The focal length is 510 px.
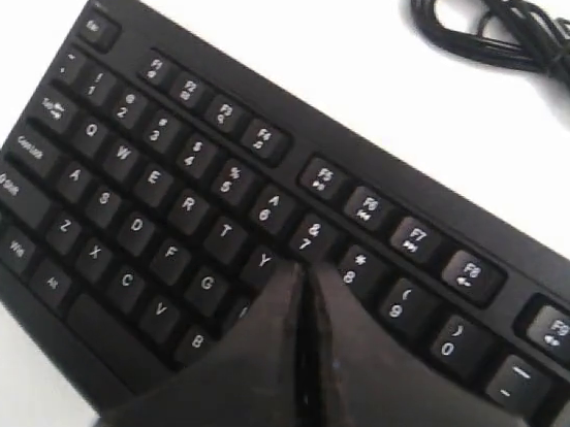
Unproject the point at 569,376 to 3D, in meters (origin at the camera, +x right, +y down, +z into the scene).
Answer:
(0.082, 0.047, 0.149)

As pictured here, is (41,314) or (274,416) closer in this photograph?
(274,416)

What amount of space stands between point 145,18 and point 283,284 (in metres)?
0.160

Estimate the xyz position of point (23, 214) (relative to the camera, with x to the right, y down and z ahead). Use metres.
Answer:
(-0.112, 0.000, 0.224)

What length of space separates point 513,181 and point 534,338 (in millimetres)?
55

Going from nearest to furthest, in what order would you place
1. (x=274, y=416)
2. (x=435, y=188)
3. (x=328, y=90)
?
(x=274, y=416)
(x=435, y=188)
(x=328, y=90)

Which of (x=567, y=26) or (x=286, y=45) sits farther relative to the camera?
(x=286, y=45)

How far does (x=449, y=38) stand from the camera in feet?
0.609

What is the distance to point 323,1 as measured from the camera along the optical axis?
0.683 feet

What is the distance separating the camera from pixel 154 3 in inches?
9.25

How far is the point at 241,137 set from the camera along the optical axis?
7.54 inches

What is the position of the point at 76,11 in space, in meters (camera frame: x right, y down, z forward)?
(-0.102, -0.099, 0.249)

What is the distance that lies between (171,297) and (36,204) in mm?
77

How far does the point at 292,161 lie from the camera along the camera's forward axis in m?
0.186

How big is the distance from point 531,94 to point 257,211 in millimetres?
107

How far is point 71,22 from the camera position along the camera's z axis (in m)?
0.249

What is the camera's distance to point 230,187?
0.625 feet

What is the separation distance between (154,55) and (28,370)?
0.150 metres

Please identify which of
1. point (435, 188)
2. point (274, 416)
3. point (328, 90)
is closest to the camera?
point (274, 416)

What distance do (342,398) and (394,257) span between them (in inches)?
4.37

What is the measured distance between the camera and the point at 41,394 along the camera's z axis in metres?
0.232

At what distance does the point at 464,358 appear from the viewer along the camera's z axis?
15.8cm

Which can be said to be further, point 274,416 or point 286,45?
point 286,45
